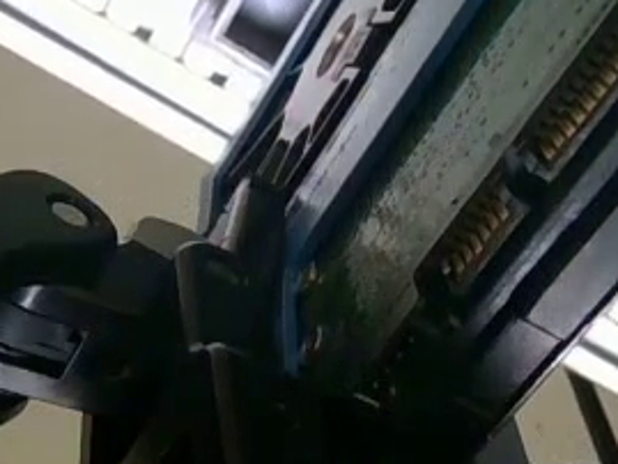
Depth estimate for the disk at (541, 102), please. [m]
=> 0.100 m
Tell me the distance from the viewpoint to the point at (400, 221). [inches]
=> 4.6 in
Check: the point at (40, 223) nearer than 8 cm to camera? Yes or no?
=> no
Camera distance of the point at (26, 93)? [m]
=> 1.341 m
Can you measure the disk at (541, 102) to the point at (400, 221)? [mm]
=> 24 mm
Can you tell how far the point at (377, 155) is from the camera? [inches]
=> 5.0 in
